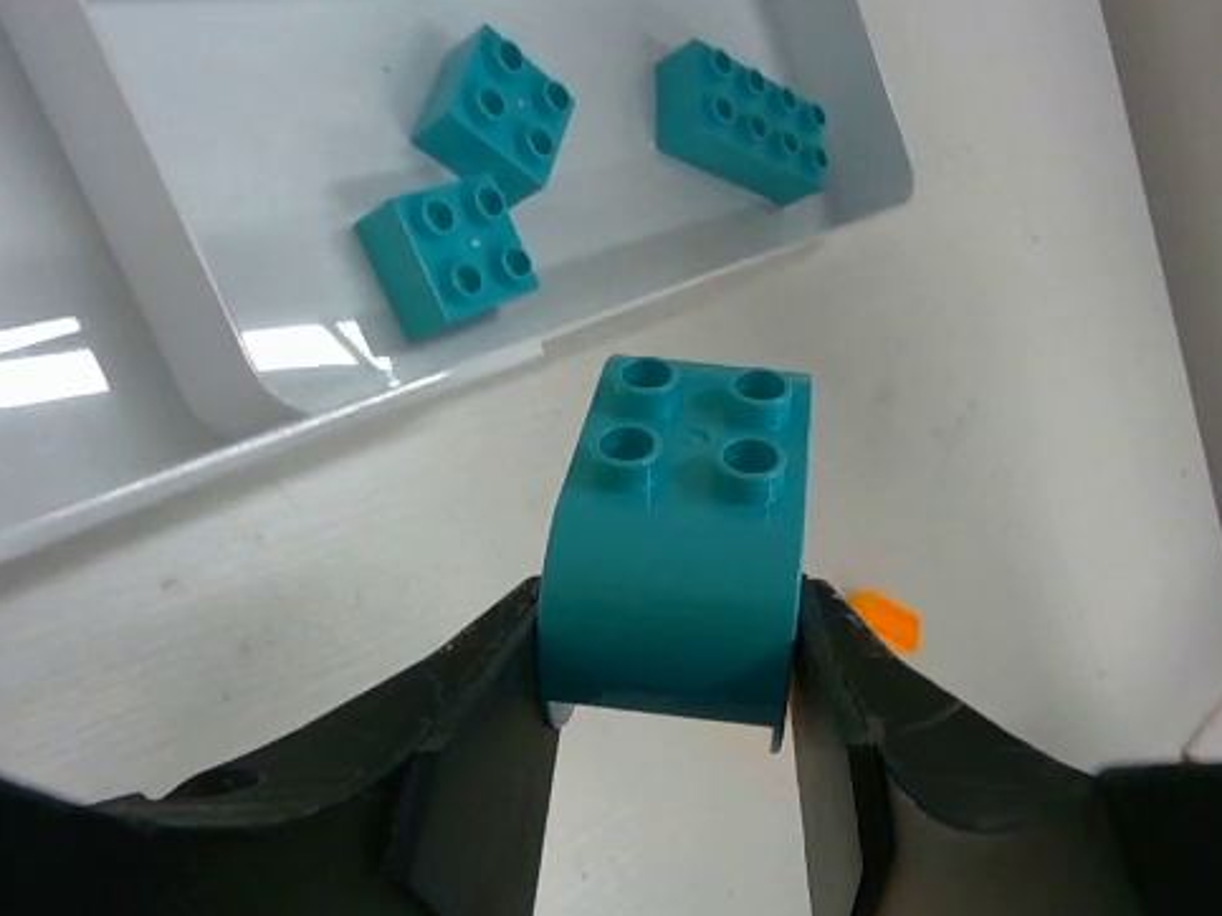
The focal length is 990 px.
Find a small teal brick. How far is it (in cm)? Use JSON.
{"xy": [727, 122], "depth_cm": 31.2}
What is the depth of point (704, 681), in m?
0.128
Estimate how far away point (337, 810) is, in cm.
6.4
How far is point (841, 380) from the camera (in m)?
0.380
